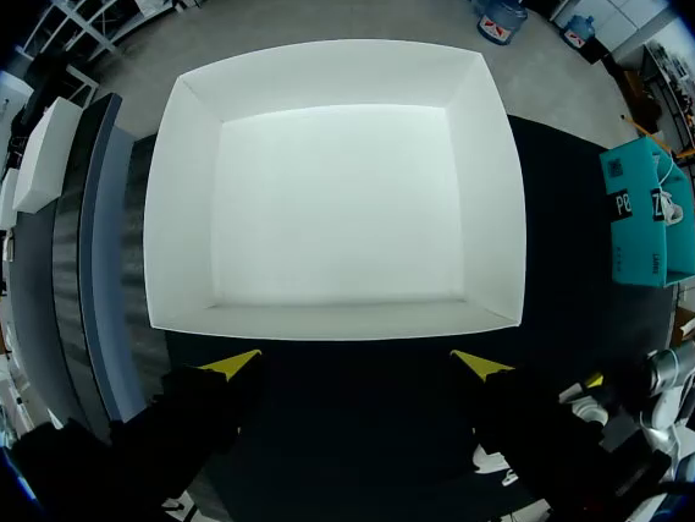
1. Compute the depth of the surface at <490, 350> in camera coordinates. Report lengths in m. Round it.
The camera is 0.34 metres from the surface at <490, 350>.
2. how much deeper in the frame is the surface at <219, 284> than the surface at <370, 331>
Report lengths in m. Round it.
The gap is 0.13 metres.
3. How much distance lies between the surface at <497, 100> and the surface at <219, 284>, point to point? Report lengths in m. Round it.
It's about 0.43 metres.
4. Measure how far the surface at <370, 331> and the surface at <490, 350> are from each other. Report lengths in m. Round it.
Somewhere around 0.24 metres.
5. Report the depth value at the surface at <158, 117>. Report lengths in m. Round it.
Estimated at 0.33 metres.
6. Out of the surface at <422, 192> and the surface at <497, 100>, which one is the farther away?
Looks like the surface at <422, 192>.
